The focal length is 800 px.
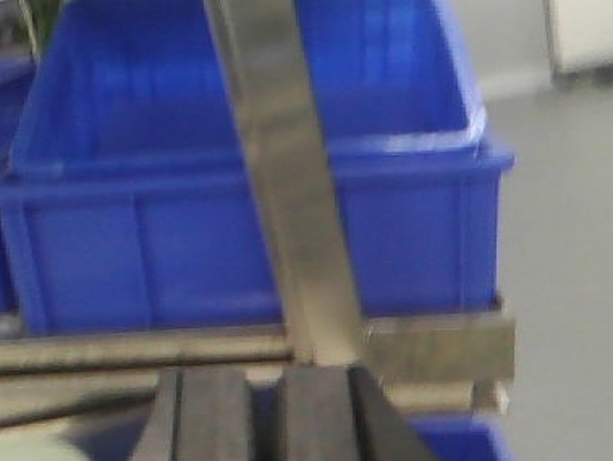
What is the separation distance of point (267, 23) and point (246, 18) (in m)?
0.01

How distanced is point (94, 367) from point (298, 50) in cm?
35.4

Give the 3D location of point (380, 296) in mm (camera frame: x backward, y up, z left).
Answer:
(-703, -58, -65)

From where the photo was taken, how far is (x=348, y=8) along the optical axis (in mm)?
1082

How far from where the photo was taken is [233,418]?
3.99 inches

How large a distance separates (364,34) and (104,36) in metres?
0.35

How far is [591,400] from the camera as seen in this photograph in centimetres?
185.8

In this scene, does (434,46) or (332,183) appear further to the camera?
(434,46)

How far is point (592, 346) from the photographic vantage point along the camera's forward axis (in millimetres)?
2055

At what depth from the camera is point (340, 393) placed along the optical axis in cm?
10.8

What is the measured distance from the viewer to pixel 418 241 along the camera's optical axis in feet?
2.26

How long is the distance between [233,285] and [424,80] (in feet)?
1.37

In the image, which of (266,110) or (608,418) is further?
(608,418)

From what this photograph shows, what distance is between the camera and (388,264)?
69.4 centimetres

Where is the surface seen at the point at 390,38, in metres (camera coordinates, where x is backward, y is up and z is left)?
(-1.089, 0.262, -0.114)

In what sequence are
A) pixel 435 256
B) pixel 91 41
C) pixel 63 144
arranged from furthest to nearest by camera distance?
pixel 91 41
pixel 63 144
pixel 435 256

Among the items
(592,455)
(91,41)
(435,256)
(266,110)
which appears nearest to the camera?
(266,110)

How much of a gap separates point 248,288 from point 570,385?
1.42 meters

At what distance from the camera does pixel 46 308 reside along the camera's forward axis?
2.406 feet

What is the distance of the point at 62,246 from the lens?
2.326 ft

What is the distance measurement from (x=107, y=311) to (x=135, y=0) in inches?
18.62

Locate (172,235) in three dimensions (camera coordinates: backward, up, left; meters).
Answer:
(-0.686, -0.004, 0.116)

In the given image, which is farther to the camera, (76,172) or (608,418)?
(608,418)
